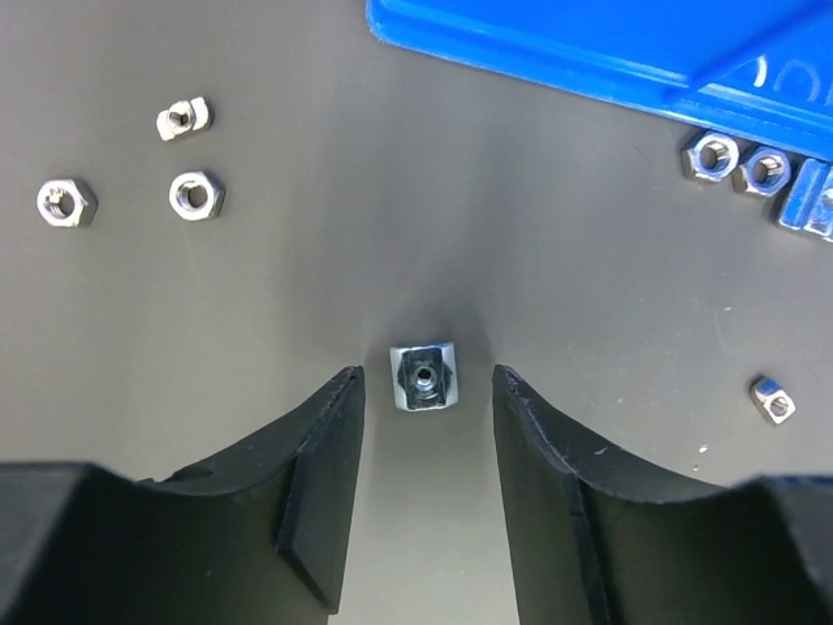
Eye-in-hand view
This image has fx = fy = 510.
The true width of the small nut near (195, 195) is 1.6 centimetres.
The distance from the camera to the blue tray comes out to 12.5 centimetres.
The distance from the camera to the small nut near (195, 195) comes out to 14.9 centimetres.
